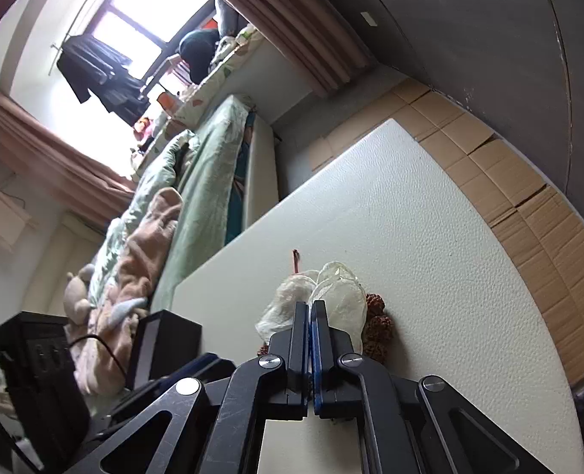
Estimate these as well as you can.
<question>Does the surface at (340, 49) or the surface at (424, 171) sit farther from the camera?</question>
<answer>surface at (340, 49)</answer>
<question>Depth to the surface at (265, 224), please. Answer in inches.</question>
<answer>12.9</answer>
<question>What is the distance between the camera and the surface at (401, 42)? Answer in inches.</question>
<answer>30.9</answer>
